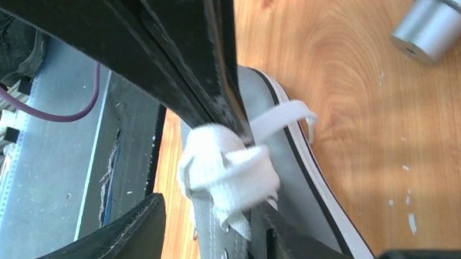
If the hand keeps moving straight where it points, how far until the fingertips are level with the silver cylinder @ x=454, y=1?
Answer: 6.0 centimetres
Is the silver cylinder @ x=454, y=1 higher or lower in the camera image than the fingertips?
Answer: higher
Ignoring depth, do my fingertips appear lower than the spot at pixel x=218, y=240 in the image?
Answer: no
